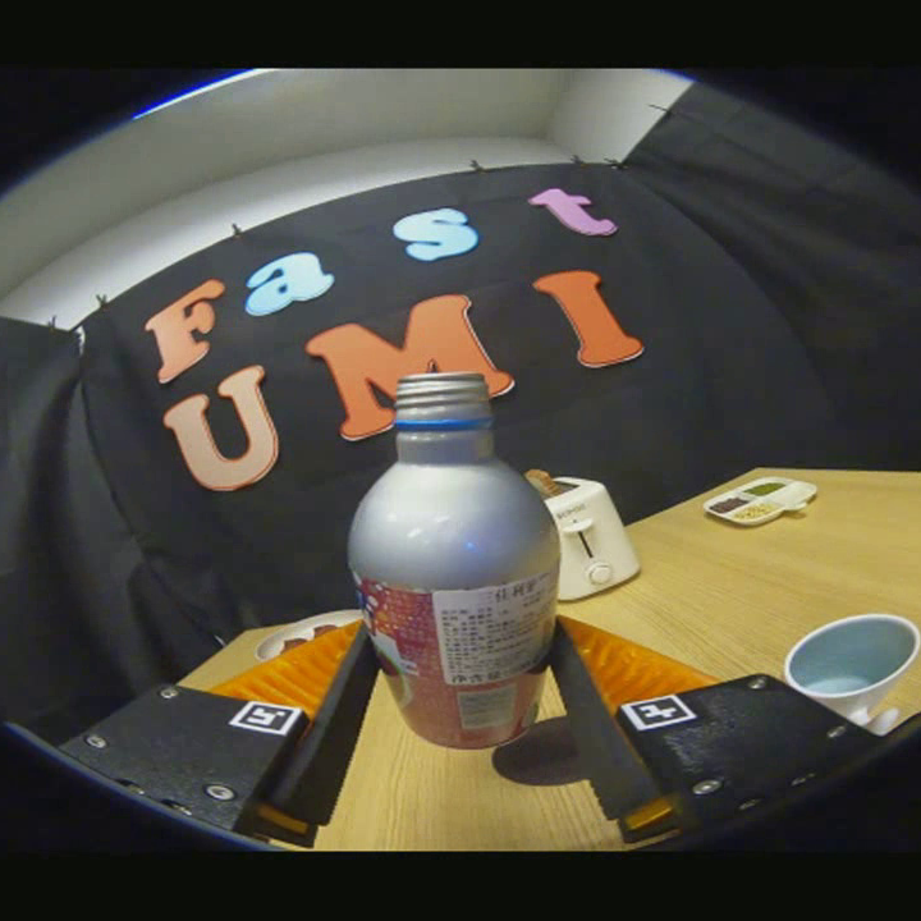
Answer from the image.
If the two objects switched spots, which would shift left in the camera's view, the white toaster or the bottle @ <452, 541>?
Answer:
The white toaster.
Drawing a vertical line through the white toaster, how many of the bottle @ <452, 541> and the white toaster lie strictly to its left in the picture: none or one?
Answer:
One.
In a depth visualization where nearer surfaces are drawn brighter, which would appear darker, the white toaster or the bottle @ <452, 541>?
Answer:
The white toaster.
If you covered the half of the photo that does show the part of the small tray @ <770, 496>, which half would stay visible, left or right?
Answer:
Left.
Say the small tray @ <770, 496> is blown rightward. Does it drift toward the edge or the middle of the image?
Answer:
The edge.
